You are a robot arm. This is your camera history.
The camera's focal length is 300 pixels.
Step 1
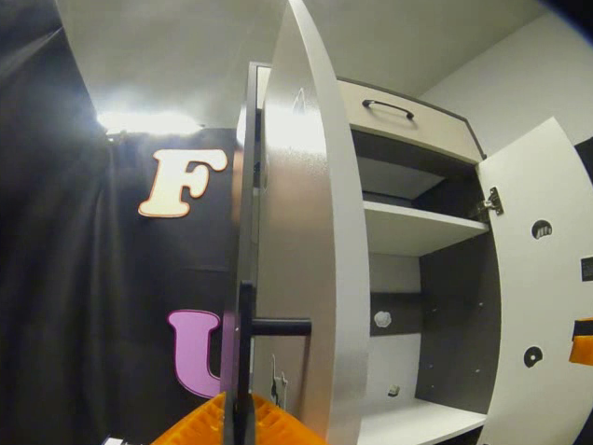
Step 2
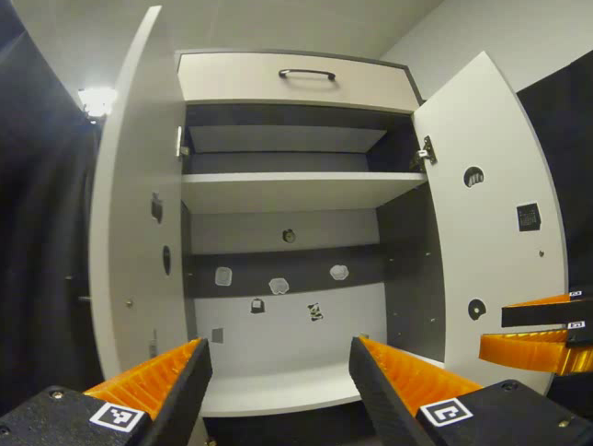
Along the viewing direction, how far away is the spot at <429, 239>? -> The z-distance from the camera to the spot at <429, 239> is 22.2 in.
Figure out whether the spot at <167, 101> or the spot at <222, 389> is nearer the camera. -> Checking the spot at <222, 389> against the spot at <167, 101>, the one with less depth is the spot at <167, 101>.
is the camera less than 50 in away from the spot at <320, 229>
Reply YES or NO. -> YES
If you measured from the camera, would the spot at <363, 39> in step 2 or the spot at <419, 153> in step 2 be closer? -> Between the spot at <363, 39> in step 2 and the spot at <419, 153> in step 2, the one closer to the camera is the spot at <419, 153> in step 2.
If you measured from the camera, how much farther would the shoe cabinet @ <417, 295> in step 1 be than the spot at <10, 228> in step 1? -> Compared with the spot at <10, 228> in step 1, the shoe cabinet @ <417, 295> in step 1 is farther from the lens by 14.0 in.
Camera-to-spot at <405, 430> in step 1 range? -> The distance between the camera and the spot at <405, 430> in step 1 comes out to 16.0 in.
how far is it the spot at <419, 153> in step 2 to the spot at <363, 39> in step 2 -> The straight-line distance between the spot at <419, 153> in step 2 and the spot at <363, 39> in step 2 is 76.7 in.
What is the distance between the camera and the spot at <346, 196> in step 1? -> The spot at <346, 196> in step 1 sits 5.2 in from the camera.
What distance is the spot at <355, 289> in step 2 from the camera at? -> The camera is separated from the spot at <355, 289> in step 2 by 29.9 in.
